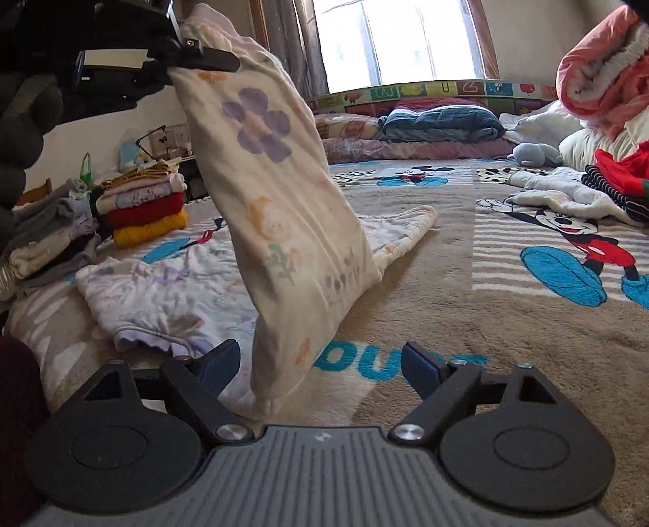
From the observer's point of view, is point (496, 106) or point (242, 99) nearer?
point (242, 99)

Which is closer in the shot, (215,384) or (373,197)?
(215,384)

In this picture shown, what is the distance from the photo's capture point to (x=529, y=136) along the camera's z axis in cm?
94.5

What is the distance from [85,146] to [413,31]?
2195 millimetres

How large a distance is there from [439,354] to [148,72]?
26.1cm

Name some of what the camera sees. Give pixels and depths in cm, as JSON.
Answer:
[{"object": "floral garment", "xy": [275, 211], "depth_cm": 16.3}, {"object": "Mickey Mouse blanket", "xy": [507, 308], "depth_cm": 20.0}]

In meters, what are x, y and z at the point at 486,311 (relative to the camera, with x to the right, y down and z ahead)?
(0.125, 0.029, 0.204)

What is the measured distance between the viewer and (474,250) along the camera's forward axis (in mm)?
304

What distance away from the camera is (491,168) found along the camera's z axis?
2.666 feet

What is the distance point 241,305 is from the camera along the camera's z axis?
0.827ft

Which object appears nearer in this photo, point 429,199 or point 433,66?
point 429,199

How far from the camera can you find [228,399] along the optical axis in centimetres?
15.1

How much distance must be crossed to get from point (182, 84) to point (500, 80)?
179.4cm

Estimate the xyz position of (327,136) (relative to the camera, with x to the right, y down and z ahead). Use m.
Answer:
(0.036, -0.705, 1.449)

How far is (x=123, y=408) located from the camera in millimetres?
55

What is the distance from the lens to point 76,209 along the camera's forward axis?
52.2cm

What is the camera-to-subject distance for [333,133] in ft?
4.706

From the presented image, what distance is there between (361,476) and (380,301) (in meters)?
0.211
